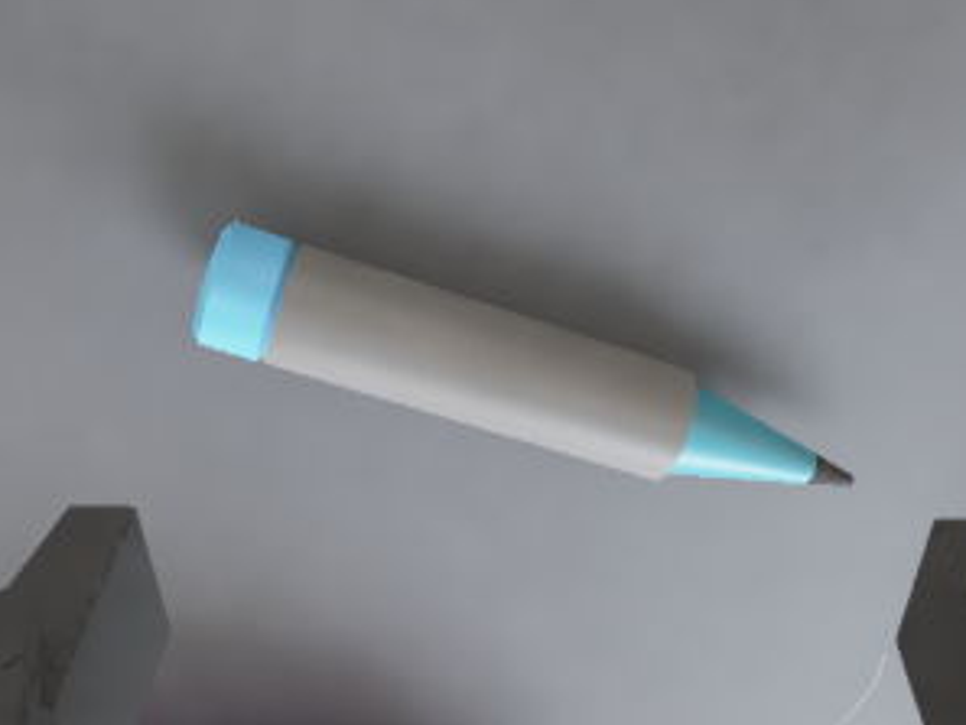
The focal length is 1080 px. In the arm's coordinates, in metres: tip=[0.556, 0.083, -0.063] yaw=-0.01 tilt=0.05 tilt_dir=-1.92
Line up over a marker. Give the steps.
Marker: at (483, 365)
Spot straight below the gripper: (541, 397)
Offset right in the image ≈ -0.007 m
Offset up in the image ≈ 0.016 m
Image right, in the arm's axes = (cos(yaw), sin(yaw)) = (cos(-0.01), sin(-0.01)) = (1.000, -0.010)
Image up, in the arm's axes = (-sin(yaw), cos(yaw)) = (0.010, 1.000)
Move = offset right * image right + offset up * image up = -0.007 * (1.000, -0.010) + 0.016 * (0.010, 1.000) = (-0.007, 0.016) m
New position = tip + move = (0.556, 0.083) + (-0.007, 0.016) = (0.549, 0.099) m
Distance to move = sqrt((-0.007)^2 + 0.016^2) = 0.017 m
Lined up before moving (within 0.02 m)? 0.017 < 0.02, so yes
